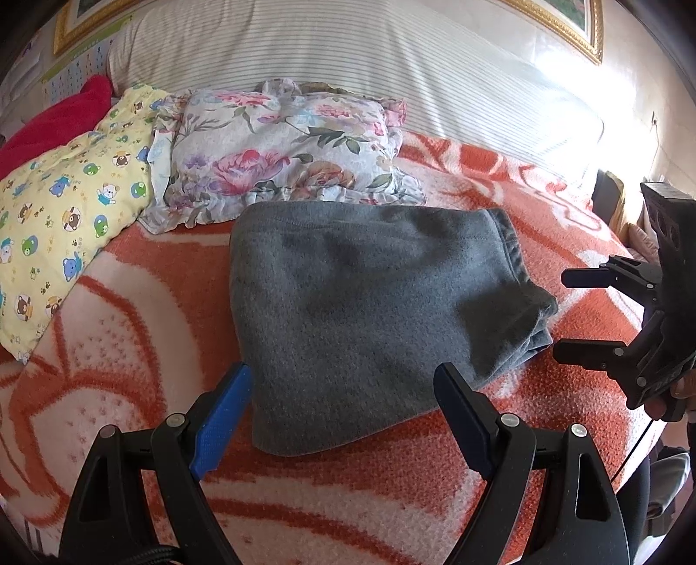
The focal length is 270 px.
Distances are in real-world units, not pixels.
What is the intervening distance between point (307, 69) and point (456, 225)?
1.342 ft

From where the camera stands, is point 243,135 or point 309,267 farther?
point 243,135

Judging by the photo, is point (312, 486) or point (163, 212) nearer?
point (312, 486)

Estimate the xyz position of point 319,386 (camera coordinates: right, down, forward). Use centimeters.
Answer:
(-1.5, 6.1, 16.8)

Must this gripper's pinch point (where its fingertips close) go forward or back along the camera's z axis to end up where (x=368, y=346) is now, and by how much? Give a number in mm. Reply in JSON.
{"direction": "forward", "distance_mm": 63}

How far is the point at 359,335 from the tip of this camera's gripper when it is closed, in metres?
0.071

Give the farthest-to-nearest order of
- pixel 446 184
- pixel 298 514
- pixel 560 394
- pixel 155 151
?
pixel 446 184
pixel 155 151
pixel 560 394
pixel 298 514

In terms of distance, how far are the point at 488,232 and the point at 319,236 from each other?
0.604 ft

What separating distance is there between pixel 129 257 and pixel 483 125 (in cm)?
73.3

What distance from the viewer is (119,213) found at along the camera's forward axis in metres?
0.257

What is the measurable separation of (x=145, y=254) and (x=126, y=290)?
2.36 inches

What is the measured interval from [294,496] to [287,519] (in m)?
0.020

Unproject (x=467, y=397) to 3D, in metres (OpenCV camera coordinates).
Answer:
(0.046, 0.038, 0.085)

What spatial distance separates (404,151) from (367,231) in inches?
14.39

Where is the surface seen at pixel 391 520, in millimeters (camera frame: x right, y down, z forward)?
(38, 176, 148)

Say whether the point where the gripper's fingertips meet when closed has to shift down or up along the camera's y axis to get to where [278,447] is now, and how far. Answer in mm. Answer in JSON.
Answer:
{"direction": "down", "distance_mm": 67}

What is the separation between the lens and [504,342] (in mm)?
206

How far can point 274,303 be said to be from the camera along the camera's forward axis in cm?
19.7

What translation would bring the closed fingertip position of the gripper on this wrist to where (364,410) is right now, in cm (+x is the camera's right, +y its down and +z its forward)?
(1.5, 4.3, 3.5)

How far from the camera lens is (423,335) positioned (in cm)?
21.2

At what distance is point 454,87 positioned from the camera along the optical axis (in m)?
0.410

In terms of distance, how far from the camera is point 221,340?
23.4 centimetres

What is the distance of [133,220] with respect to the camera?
0.291 m

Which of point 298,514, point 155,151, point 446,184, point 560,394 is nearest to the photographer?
point 298,514

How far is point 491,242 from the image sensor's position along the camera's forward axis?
25.9 centimetres

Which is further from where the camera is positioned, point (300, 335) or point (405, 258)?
point (405, 258)

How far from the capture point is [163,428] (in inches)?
2.55
